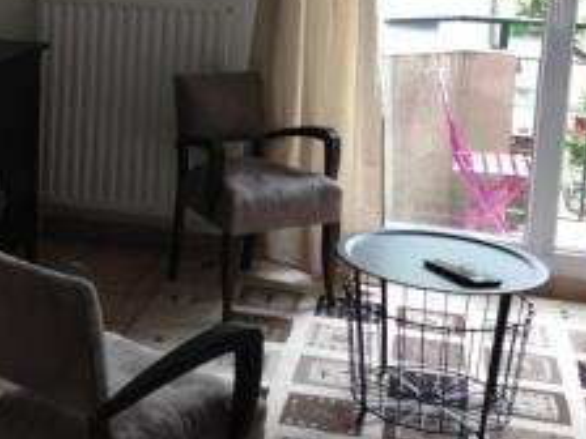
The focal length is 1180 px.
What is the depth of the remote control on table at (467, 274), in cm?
318.6
